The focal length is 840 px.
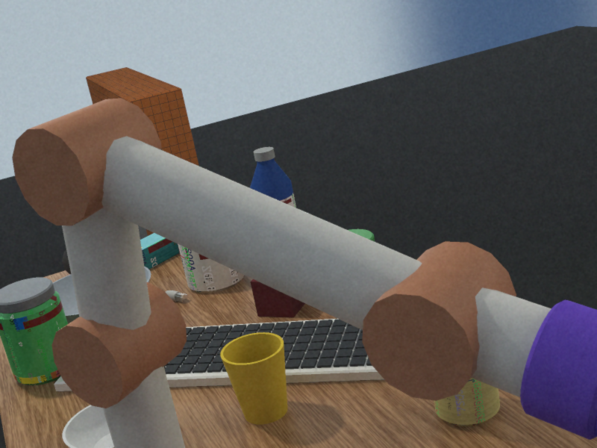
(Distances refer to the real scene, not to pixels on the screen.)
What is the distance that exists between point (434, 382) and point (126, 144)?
0.275 m

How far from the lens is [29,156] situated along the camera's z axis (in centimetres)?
61.0

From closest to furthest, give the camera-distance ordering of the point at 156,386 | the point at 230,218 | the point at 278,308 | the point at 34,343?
1. the point at 230,218
2. the point at 156,386
3. the point at 34,343
4. the point at 278,308

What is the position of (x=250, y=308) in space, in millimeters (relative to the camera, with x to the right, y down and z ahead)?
(-67, 116, 1169)

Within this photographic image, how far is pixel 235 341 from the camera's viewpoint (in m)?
0.910

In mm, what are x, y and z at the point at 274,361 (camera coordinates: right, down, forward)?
(-25, 140, 865)

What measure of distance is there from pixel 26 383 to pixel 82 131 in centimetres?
56.6

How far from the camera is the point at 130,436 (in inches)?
27.64

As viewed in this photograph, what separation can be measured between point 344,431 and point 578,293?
1.864 meters

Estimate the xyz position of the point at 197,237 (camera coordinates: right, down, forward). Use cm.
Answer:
(-7.0, 0.9, 58.3)

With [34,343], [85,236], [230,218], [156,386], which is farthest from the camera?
[34,343]

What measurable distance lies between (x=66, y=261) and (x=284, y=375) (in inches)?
23.97

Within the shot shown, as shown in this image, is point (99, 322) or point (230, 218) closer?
point (230, 218)

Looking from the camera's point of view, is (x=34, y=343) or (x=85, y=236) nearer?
(x=85, y=236)

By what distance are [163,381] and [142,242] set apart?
0.711m

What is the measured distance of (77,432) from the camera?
90.3 centimetres

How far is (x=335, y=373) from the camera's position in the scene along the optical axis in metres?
0.939

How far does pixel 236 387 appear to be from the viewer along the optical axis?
2.889ft

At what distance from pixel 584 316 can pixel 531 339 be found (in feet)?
0.108

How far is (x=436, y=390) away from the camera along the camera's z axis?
0.528 metres

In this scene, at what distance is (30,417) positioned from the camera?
39.14 inches

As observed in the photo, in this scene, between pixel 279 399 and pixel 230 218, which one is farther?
pixel 279 399

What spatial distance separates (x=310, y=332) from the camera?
1.030m
